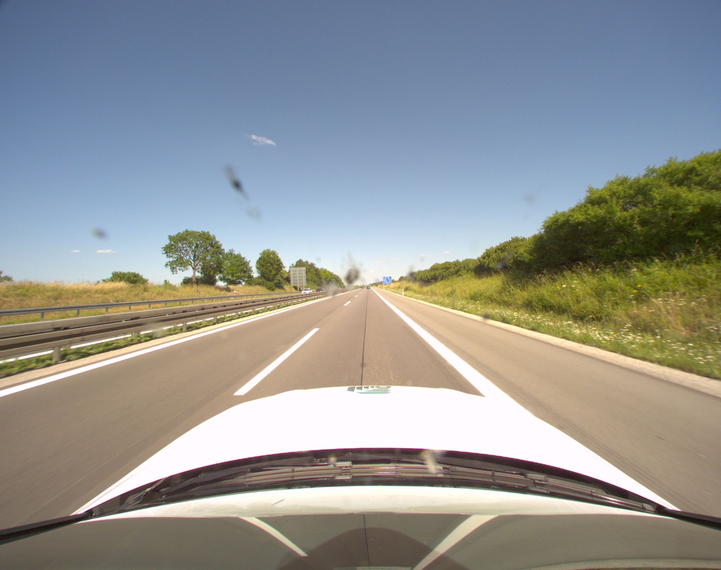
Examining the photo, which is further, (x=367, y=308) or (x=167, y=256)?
(x=167, y=256)

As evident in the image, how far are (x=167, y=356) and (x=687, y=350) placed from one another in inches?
415

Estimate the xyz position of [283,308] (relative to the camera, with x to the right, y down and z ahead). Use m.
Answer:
(-6.11, 1.85, 19.95)

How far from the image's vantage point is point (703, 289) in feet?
24.7

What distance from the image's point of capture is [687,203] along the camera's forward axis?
8.67m

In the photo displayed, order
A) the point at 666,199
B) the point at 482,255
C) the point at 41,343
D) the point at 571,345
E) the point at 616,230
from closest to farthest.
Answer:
the point at 41,343 < the point at 571,345 < the point at 666,199 < the point at 616,230 < the point at 482,255

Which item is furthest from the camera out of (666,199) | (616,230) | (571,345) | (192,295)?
(192,295)

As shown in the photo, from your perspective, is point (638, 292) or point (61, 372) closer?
point (61, 372)

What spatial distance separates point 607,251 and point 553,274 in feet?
13.5

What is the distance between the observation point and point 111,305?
21126 mm

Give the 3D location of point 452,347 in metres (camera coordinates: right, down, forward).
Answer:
(2.12, 1.54, 6.57)

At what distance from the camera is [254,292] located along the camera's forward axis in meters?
54.7

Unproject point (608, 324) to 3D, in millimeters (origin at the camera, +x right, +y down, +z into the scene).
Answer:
(7617, 1261, 8464)

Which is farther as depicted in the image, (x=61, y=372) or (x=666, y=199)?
(x=666, y=199)

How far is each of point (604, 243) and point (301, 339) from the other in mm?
13979

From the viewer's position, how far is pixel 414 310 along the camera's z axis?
16289 mm

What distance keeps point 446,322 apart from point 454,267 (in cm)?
2709

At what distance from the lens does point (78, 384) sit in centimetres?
439

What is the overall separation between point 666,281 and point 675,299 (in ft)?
2.54

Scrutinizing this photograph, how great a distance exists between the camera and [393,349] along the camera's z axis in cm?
637

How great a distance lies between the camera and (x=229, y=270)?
5759 centimetres

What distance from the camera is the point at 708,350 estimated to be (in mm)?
5735

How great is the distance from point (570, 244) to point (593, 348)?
9023 mm
